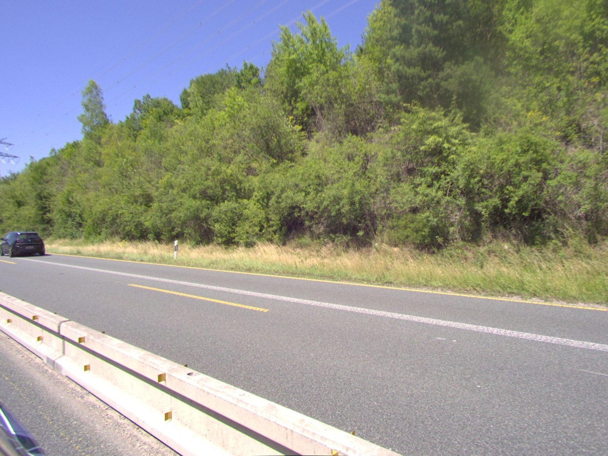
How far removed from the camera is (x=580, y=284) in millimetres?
7952

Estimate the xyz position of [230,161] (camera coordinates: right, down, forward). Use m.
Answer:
(-4.59, -4.03, 23.59)

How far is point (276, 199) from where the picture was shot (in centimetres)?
1663

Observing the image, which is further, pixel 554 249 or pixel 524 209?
pixel 524 209

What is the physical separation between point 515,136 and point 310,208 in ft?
24.9

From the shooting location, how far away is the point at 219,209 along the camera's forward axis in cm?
1946

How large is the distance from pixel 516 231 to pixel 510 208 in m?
1.29

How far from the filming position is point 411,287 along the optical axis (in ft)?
31.4

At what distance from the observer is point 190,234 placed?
2094 cm

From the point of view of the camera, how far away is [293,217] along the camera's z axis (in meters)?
17.3

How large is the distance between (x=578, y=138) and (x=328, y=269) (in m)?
10.0

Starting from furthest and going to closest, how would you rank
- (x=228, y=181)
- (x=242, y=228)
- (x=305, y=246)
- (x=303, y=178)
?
(x=228, y=181), (x=242, y=228), (x=303, y=178), (x=305, y=246)

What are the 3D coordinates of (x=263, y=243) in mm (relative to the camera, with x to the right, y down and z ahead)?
(-1926, 698, 18088)

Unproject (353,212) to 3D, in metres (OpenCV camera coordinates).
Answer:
(1.84, -0.56, 14.16)

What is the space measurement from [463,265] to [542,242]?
2367mm

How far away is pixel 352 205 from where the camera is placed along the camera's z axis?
14.7 metres

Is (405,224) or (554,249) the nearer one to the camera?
(554,249)

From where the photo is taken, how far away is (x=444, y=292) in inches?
334

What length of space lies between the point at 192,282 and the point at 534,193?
1015 cm

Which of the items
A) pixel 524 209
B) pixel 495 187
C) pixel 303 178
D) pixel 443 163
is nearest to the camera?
pixel 524 209

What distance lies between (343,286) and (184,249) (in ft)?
47.1

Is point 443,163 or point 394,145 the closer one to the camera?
point 443,163

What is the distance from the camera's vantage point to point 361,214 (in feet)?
47.1
